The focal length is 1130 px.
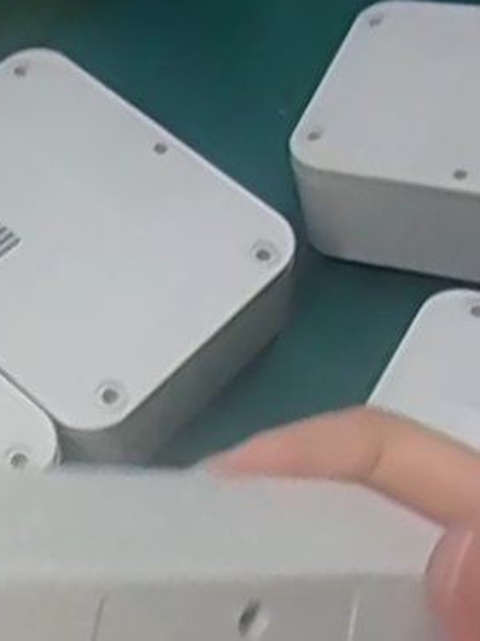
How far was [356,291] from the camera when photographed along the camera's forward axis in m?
0.406

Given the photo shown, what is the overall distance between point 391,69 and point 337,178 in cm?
5.5

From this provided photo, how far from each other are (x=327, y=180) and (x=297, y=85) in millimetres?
260

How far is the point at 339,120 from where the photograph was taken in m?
0.390

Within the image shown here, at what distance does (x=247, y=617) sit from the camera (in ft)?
0.510

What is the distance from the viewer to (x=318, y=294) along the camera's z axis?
1.338 feet

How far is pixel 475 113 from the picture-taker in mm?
386

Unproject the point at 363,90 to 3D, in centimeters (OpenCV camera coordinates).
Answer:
(4.4, -8.2, 39.9)

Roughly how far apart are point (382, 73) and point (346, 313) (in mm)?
87

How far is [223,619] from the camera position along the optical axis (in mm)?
154

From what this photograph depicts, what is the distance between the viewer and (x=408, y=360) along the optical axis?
0.327 m

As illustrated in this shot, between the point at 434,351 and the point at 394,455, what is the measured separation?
0.119 m

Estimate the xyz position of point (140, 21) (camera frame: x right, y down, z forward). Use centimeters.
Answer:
(-5.8, -17.5, 65.1)

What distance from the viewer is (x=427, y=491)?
0.210 metres

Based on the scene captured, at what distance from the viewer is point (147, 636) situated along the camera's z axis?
0.147 meters

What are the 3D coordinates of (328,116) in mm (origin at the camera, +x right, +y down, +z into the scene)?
(31, -71, 390)
